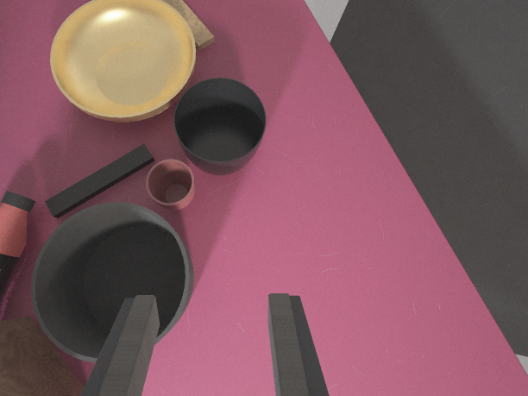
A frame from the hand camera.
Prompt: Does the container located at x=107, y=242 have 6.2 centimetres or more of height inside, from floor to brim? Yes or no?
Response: Yes

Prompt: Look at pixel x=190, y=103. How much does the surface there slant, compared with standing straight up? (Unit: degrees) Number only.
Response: 3

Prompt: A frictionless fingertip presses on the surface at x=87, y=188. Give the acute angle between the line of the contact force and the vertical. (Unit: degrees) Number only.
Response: 0

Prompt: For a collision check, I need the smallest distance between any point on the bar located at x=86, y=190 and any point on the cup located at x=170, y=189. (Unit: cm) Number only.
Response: 3.0

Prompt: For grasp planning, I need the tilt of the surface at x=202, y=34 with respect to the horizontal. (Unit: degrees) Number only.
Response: 0

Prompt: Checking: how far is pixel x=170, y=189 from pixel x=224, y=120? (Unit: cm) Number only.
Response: 10.8

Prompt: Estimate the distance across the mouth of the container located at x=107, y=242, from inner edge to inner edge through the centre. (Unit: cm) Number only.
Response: 12.2

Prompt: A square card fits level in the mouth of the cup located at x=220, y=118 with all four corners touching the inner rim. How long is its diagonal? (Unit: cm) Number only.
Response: 9.3

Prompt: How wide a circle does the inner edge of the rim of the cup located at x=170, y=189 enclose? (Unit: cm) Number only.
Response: 4.4

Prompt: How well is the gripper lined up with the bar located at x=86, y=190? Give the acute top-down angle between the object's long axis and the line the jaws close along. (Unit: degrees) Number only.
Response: 33

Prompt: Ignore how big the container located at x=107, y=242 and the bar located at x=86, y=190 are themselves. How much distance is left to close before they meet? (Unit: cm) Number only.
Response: 4.7

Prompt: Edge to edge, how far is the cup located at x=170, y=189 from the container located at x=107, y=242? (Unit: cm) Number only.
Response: 1.4

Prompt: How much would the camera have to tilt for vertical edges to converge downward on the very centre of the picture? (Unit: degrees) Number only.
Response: 15

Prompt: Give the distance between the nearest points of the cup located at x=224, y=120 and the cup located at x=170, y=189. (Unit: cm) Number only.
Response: 1.0

